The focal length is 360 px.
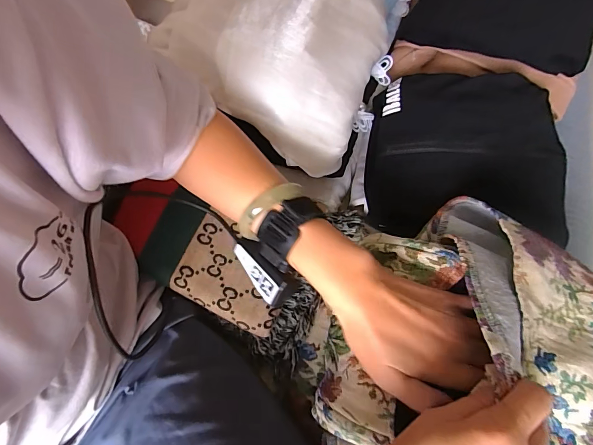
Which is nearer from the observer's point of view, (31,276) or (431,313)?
(31,276)

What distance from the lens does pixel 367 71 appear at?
444 mm

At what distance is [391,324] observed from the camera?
270 mm

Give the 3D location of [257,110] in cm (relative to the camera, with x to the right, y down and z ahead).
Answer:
(-4.2, -12.2, 39.1)

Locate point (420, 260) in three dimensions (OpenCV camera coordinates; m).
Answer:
(0.110, 0.034, 0.318)

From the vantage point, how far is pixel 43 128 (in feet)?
0.537

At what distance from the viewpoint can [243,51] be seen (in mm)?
381

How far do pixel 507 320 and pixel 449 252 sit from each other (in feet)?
0.263

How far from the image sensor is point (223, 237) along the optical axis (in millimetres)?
415

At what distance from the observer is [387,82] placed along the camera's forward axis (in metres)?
0.512

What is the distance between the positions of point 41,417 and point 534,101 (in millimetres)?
639

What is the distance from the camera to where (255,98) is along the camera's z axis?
384 millimetres

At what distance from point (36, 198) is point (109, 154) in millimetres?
43

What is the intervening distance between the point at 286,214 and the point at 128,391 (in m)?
0.259

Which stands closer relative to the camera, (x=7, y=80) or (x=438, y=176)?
(x=7, y=80)

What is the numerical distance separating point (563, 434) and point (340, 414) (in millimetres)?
158

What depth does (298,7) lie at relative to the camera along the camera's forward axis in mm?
403

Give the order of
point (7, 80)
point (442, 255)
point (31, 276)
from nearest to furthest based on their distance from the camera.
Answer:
point (7, 80)
point (31, 276)
point (442, 255)

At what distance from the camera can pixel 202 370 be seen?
1.269 ft

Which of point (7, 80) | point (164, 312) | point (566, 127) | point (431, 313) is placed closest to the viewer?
point (7, 80)

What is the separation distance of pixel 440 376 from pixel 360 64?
34.6cm

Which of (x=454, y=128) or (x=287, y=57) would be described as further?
(x=454, y=128)

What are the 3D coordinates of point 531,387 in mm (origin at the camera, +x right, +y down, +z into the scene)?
(135, 95, 206)
